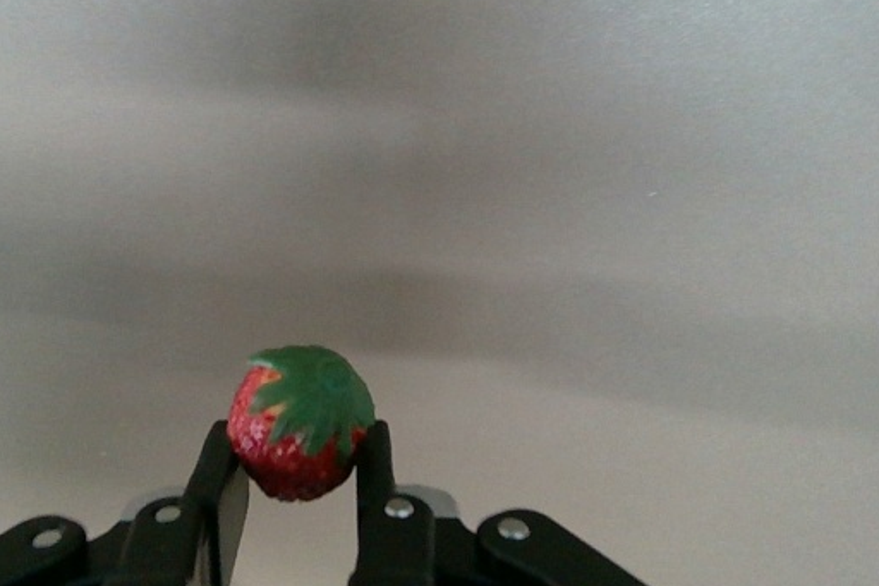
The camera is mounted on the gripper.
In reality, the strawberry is 2.8 cm wide.
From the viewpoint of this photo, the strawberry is 13.7 cm away.
